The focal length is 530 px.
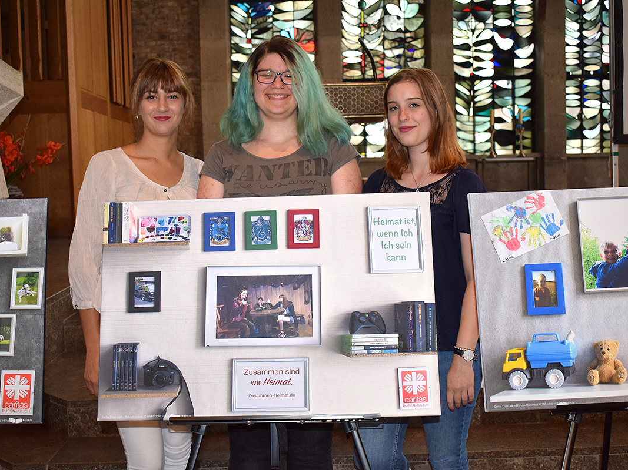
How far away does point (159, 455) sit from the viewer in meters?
1.59

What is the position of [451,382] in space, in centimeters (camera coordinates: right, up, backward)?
(38, -41, -149)

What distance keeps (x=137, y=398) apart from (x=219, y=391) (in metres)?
0.22

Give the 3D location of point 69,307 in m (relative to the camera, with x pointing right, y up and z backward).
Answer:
(-1.50, -0.45, -3.23)

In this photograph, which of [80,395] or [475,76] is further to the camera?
[475,76]

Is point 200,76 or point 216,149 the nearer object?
point 216,149

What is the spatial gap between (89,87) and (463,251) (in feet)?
18.2

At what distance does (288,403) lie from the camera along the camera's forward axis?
1394 millimetres

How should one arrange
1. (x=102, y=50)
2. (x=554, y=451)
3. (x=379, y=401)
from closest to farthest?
(x=379, y=401) < (x=554, y=451) < (x=102, y=50)

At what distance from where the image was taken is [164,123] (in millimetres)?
1750

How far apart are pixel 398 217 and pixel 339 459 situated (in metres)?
1.41

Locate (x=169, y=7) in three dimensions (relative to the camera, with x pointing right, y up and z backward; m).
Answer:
(-2.24, 3.53, -8.17)

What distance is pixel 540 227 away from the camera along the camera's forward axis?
1.49 meters

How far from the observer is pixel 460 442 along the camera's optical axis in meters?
1.55

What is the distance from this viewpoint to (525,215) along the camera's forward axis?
58.5 inches

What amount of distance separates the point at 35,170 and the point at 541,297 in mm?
5097

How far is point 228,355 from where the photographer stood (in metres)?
1.41

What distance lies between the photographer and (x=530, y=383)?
1451 mm

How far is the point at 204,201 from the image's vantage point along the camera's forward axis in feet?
4.79

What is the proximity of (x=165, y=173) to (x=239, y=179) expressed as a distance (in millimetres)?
316

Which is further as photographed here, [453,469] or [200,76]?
[200,76]

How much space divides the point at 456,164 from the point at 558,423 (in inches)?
68.9

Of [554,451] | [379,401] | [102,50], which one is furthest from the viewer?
[102,50]
